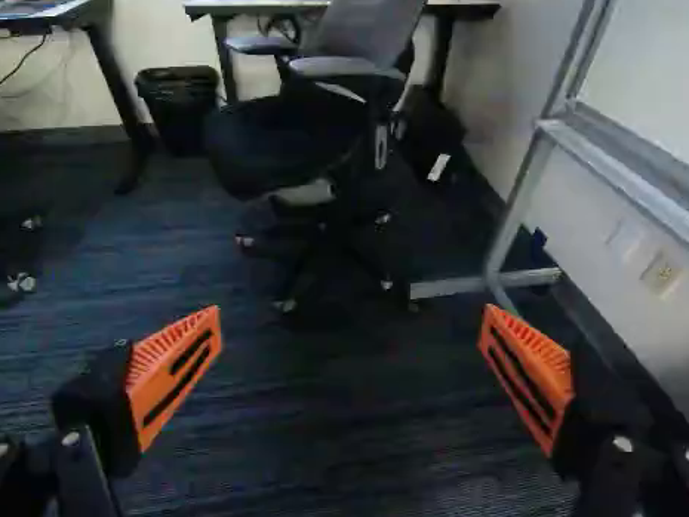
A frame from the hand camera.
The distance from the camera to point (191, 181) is 69.5 in.
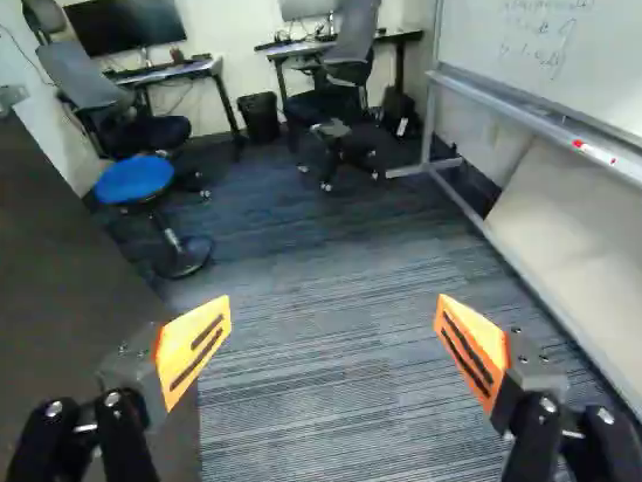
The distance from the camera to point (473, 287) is 48.8 in.
